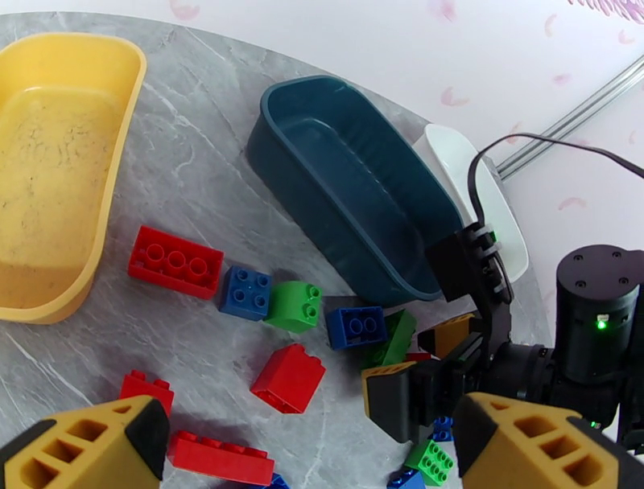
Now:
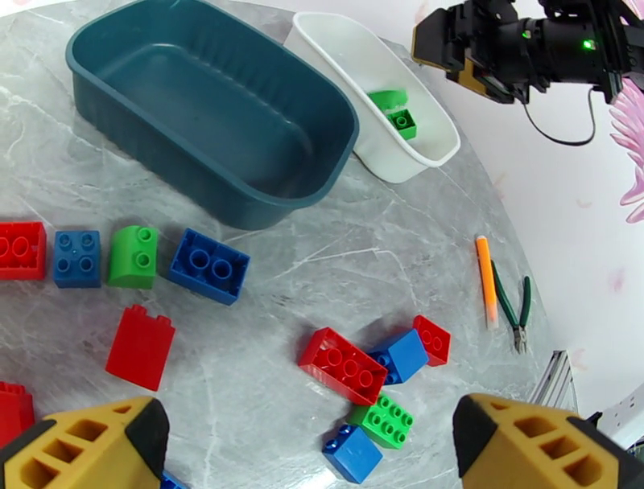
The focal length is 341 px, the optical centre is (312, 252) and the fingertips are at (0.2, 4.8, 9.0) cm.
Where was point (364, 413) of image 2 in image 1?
[420, 458]
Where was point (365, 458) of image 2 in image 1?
out of view
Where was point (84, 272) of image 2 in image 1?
[257, 307]
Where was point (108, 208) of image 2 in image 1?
[270, 257]
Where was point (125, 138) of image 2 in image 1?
[291, 202]
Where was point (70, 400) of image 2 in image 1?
[207, 406]
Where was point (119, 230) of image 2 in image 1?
[286, 281]
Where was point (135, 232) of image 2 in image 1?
[306, 287]
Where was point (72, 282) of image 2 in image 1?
[241, 312]
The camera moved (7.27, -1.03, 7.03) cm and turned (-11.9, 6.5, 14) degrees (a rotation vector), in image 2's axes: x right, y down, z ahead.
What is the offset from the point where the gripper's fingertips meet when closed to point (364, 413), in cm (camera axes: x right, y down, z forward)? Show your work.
Same point in image 1: (420, 458)
Lens distortion: too large to triangulate
Estimated depth ≈ 23.0 cm
Right of the camera ≈ 3.9 cm
Down from the camera ≈ 12.1 cm
From the fingertips = (right, down, depth) - fingertips = (3.9, 12.1, 23.0) - (0.2, 4.8, 9.0) = (3.7, 7.3, 14.0) cm
Between the fingers? no
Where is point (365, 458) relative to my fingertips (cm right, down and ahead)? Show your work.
Same point in image 1: out of view, so can't triangulate
Estimated depth ≈ 21.7 cm
Right of the camera ≈ 4.0 cm
Down from the camera ≈ 15.5 cm
From the fingertips = (right, down, depth) - fingertips = (4.0, 15.5, 21.7) - (0.2, 4.8, 9.0) = (3.8, 10.7, 12.7) cm
Between the fingers? no
